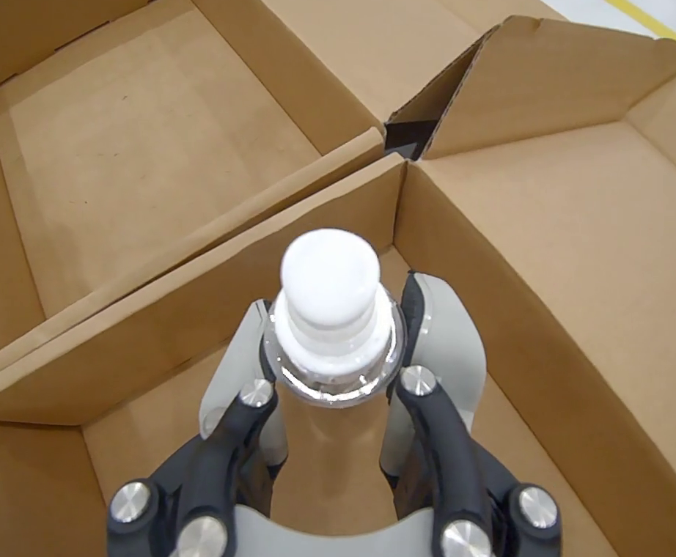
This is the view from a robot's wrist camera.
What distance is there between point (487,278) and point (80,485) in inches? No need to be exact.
8

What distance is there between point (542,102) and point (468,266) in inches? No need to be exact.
4

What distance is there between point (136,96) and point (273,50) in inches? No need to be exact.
5

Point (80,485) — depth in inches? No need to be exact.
6

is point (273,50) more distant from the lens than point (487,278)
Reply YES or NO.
YES

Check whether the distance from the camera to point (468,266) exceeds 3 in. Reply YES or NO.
YES

